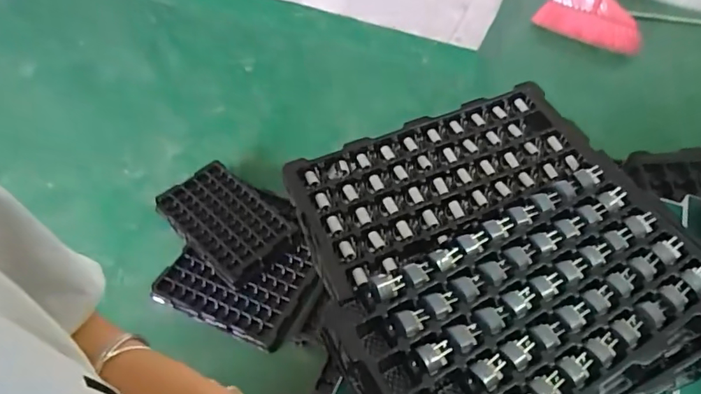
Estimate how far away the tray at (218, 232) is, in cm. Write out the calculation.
Opposite edges: (192, 176), (272, 264)
Real size ~ 33.7 cm
Size in pixels = sqrt((272 - 192)**2 + (264 - 176)**2) = 119 px
Focal length ~ 500 px
Depth = focal length * real size / size in pixels = 500 * 33.7 / 119 = 141.6 cm
